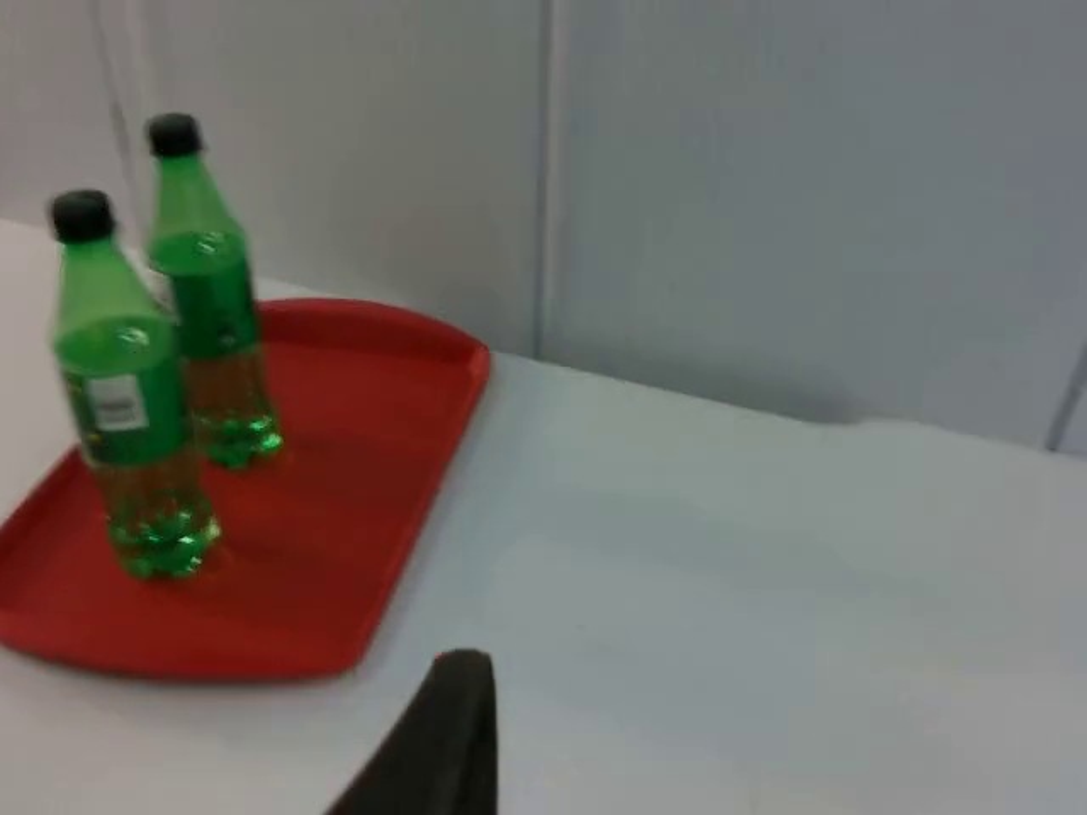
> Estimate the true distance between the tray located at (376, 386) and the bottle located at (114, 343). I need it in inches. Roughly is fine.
11 in
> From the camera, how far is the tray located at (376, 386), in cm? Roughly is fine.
81 cm
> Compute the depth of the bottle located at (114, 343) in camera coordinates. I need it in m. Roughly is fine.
0.54 m
